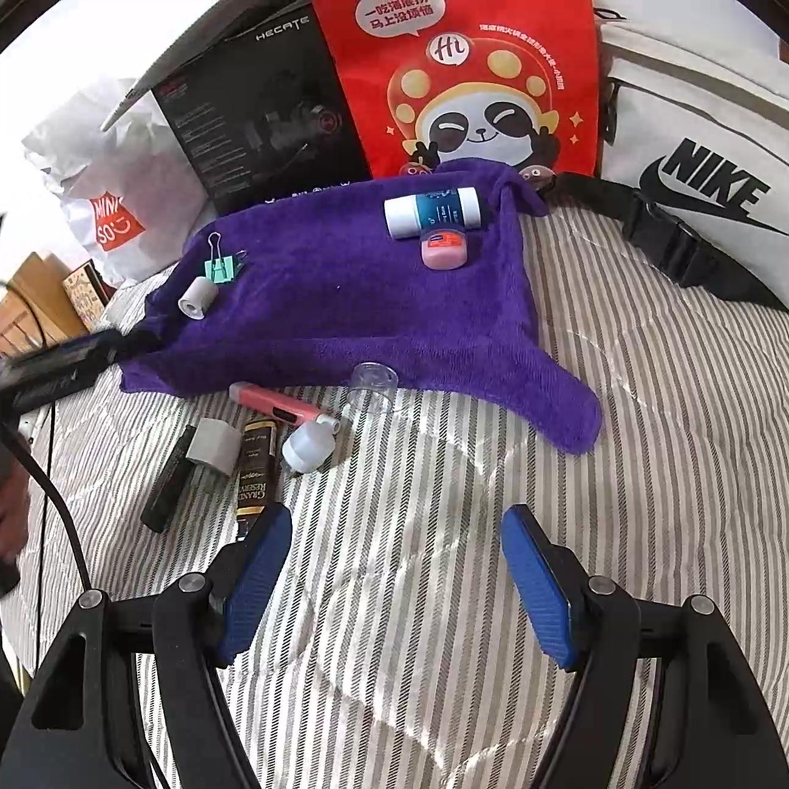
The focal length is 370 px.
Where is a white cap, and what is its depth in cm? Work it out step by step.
Location: (310, 445)
Edges: (289, 466), (329, 426)
Apparent span = √((329 - 289)² + (466 - 426)²) = 57 px
Physical span ≈ 3.2 cm
Distance = focal length · physical span / apparent span = 370 · 3.2 / 57 = 20.8 cm
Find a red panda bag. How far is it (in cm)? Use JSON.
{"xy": [536, 113], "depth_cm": 23.3}
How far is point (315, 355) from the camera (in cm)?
20.9
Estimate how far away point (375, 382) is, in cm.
22.1
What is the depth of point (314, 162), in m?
0.330
